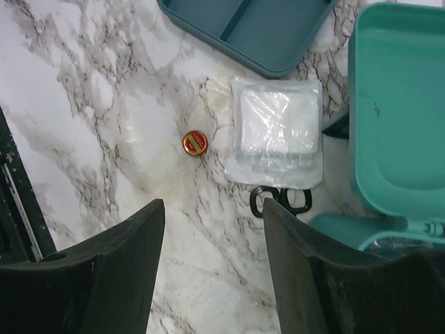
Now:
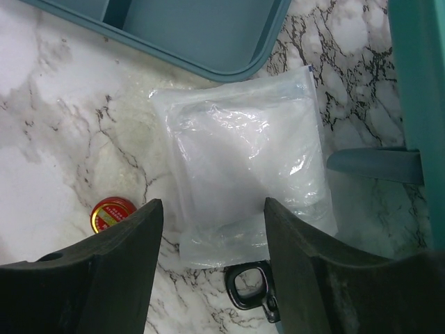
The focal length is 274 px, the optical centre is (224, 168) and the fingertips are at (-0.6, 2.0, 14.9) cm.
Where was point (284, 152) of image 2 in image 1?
[298, 118]
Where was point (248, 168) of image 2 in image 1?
[276, 124]
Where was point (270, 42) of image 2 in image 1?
[298, 58]
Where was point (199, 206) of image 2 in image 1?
[243, 143]
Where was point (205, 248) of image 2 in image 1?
[240, 171]
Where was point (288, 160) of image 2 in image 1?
[299, 123]
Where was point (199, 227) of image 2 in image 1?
[239, 155]
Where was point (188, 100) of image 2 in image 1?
[250, 84]
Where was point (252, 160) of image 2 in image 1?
[279, 120]
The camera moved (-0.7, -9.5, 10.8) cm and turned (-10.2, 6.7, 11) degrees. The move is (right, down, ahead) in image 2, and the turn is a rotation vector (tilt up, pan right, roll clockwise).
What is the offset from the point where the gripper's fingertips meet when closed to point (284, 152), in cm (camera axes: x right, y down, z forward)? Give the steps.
Match in image 1: (298, 118)
Lens distortion: small
Without the rotation = (298, 118) rotated by (10.2, -6.7, -11) degrees = (252, 57)
Parallax in y = 57 - 152 = -95 px
Pixels from centre = 57 - 168 = -111 px
Depth = (focal length * move down - pixels from centre * move ahead) / parallax = (274 * (-9.5) - (-111) * 10.8) / (-95) = (-2603 - (-1198.8)) / (-95) = -1404.2 / (-95) = 14.8 cm
Right of the camera = (x - centre x) * depth / focal length = (284 - 224) * 14.8 / 274 = 3.2 cm
Down from the camera = (y - centre y) * depth / focal length = (152 - 168) * 14.8 / 274 = -0.9 cm
From the fingertips = (right, down, depth) - fingertips = (3.2, -0.9, 14.8) - (-0.6, 2.0, 14.9) = (3.8, -2.9, -0.1) cm
Between the fingers? no
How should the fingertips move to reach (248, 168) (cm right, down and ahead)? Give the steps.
Match in image 1: (276, 124)
Lens distortion: small
Without the rotation = (276, 124) rotated by (10.2, -6.7, -11) degrees = (231, 67)
Parallax in y = 67 - 168 = -101 px
Pixels from centre = 67 - 168 = -101 px
Depth = (focal length * move down - pixels from centre * move ahead) / parallax = (274 * (-9.5) - (-101) * 10.8) / (-101) = (-2603 - (-1090.8)) / (-101) = -1512.2 / (-101) = 15.0 cm
Right of the camera = (x - centre x) * depth / focal length = (248 - 224) * 15.0 / 274 = 1.3 cm
Down from the camera = (y - centre y) * depth / focal length = (168 - 168) * 15.0 / 274 = 0.0 cm
From the fingertips = (right, down, depth) - fingertips = (1.3, 0.0, 15.0) - (-0.6, 2.0, 14.9) = (1.9, -2.0, 0.1) cm
Between the fingers? no
